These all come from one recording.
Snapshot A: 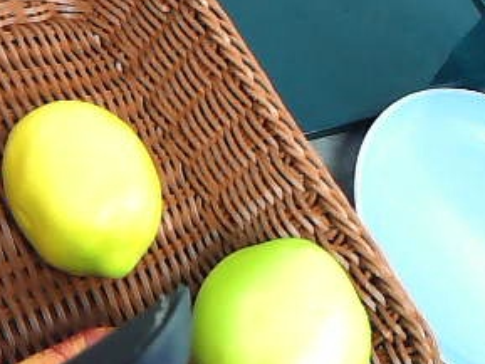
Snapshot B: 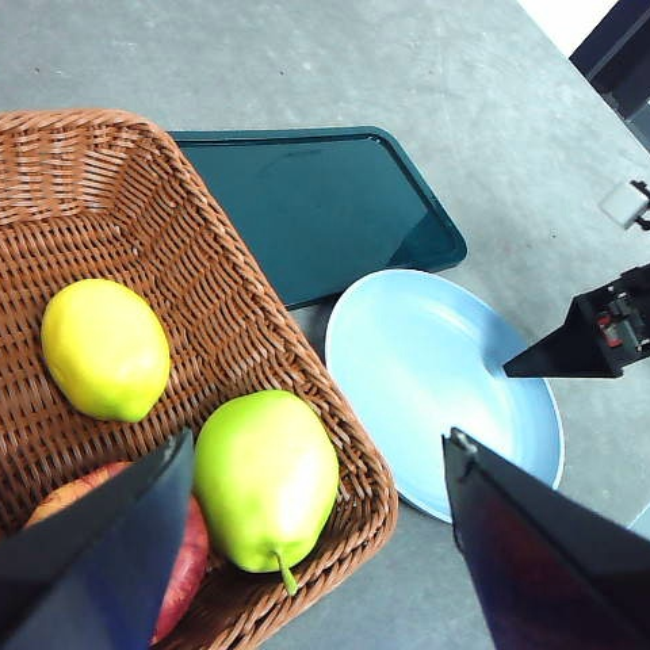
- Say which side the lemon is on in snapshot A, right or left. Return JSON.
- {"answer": "left"}
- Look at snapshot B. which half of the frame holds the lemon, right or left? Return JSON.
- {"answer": "left"}
